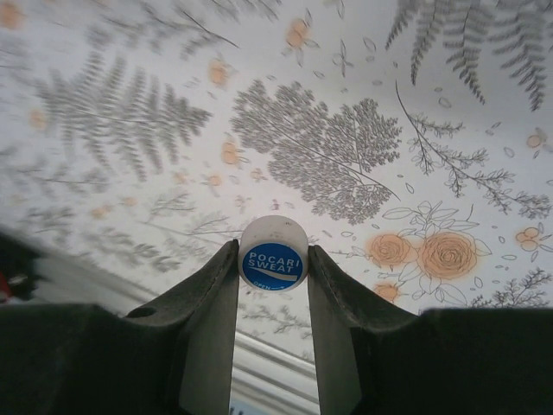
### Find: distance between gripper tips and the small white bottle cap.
2.1 centimetres

